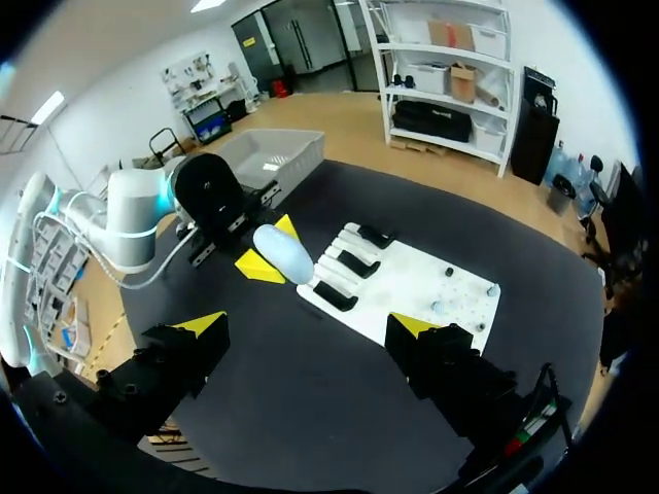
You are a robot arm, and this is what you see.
As far as I can tell, the surface at column 299, row 86 is 359 centimetres from the camera.
The surface at column 420, row 69 appears at a camera distance of 111 centimetres.
The camera's distance to the surface at column 446, row 119 comes out to 141 centimetres.
The z-distance from the camera to the surface at column 339, row 334 is 28 centimetres.
The depth of the surface at column 328, row 394 is 23 centimetres.
The estimated depth of the surface at column 226, row 415 from the camera is 23 centimetres.
The distance between the lens and the surface at column 436, row 142 is 157 centimetres.
